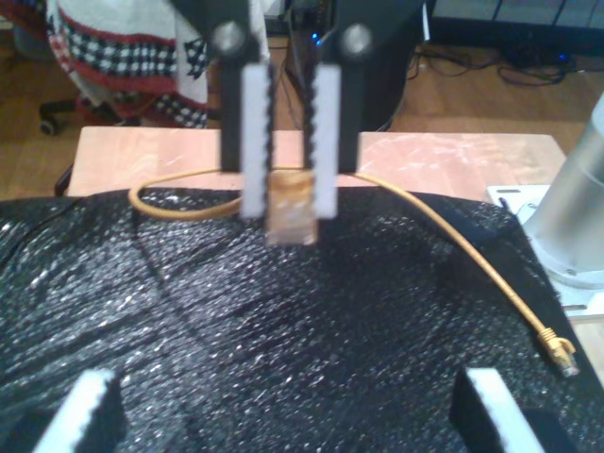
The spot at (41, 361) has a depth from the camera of 0.410 metres.
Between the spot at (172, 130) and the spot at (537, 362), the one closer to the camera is the spot at (537, 362).
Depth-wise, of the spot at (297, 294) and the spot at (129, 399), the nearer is the spot at (129, 399).
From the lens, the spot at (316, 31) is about 1.839 metres away.
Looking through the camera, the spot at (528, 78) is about 2.436 metres away.
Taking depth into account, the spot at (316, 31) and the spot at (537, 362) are 1.566 metres apart.
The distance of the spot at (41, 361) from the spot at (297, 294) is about 0.196 metres.
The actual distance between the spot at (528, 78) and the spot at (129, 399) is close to 2.417 metres.
